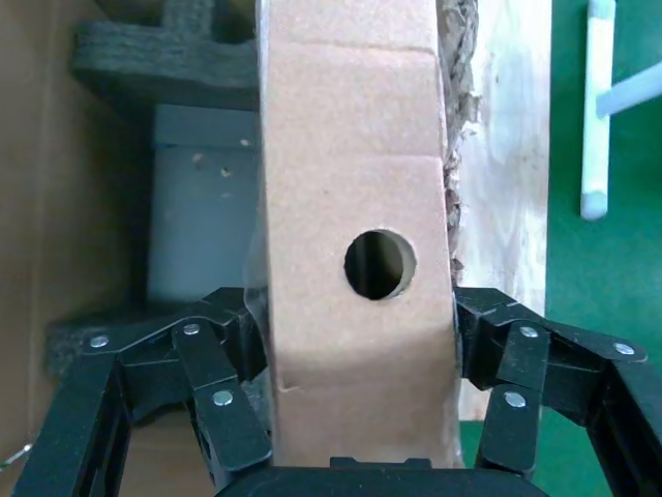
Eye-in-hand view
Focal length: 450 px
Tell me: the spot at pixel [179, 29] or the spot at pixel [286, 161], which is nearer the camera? The spot at pixel [286, 161]
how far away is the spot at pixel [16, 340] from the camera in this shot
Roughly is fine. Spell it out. Thirty-six centimetres
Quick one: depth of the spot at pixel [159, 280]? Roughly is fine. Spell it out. Forty-eight centimetres
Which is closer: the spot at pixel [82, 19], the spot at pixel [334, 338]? The spot at pixel [334, 338]
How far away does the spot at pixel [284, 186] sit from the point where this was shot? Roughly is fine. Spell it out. Twelve centimetres
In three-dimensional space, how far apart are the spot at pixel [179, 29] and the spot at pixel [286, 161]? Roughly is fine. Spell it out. Thirty-four centimetres
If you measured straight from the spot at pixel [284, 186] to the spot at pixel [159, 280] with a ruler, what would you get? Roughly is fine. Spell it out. Forty centimetres
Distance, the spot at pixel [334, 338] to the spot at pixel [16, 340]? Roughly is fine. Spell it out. Thirty-six centimetres
